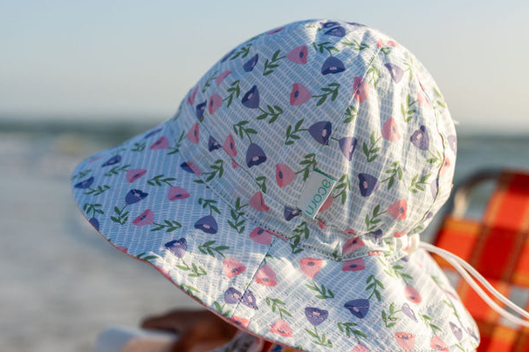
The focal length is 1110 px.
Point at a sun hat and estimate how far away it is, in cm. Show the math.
Location: (298, 194)
Edge pixels: (151, 130), (477, 330)
Size in the image = sqrt((477 - 151)^2 + (330 - 130)^2) = 382 px
True size: about 24.8 cm
Depth = focal length * true size / size in the image = 1110 * 24.8 / 382 = 72.1 cm
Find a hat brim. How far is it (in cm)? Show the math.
Location: (268, 262)
Edge pixels: (75, 173), (469, 351)
Size in the image = sqrt((469 - 75)^2 + (351 - 173)^2) = 432 px
True size: about 27.8 cm
Depth = focal length * true size / size in the image = 1110 * 27.8 / 432 = 71.4 cm
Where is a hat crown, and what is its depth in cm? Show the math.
Location: (322, 135)
Edge pixels: (188, 98), (450, 172)
Size in the image = sqrt((450 - 188)^2 + (172 - 98)^2) = 272 px
True size: about 17.8 cm
Depth = focal length * true size / size in the image = 1110 * 17.8 / 272 = 72.6 cm
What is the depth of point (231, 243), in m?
0.715
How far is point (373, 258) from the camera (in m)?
0.733
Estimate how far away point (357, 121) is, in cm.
71.5
